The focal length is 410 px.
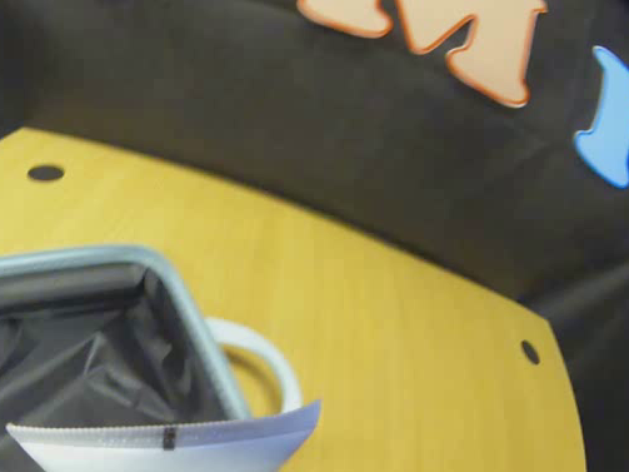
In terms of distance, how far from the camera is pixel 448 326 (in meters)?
0.573

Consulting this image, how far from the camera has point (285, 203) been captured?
2.154ft

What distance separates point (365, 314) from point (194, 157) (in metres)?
0.367

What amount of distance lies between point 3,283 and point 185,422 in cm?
19.9

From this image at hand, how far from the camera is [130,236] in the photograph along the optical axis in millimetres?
440

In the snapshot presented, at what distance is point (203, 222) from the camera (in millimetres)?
523

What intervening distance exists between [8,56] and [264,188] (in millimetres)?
491

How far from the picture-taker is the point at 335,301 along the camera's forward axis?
501 millimetres

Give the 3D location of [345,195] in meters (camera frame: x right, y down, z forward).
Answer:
(0.052, -0.071, 0.631)

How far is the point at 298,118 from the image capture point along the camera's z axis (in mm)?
551

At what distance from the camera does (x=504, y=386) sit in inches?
20.68

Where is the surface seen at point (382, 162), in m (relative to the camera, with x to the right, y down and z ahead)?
(0.106, -0.124, 0.587)

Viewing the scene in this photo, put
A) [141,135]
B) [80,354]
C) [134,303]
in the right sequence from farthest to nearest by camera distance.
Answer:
[141,135] > [134,303] > [80,354]

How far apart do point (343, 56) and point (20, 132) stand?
563 millimetres

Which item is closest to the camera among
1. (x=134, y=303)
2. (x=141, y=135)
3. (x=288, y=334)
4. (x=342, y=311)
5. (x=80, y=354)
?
(x=80, y=354)

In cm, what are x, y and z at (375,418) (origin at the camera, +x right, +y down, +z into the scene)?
(7.6, 20.2, 37.2)

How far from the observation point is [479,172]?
0.579m

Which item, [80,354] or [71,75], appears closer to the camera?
[80,354]

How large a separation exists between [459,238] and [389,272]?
6.12 inches

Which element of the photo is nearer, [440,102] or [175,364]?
[175,364]

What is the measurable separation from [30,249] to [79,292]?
0.124 metres

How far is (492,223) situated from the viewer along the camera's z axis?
2.086ft

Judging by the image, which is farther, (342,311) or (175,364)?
(342,311)
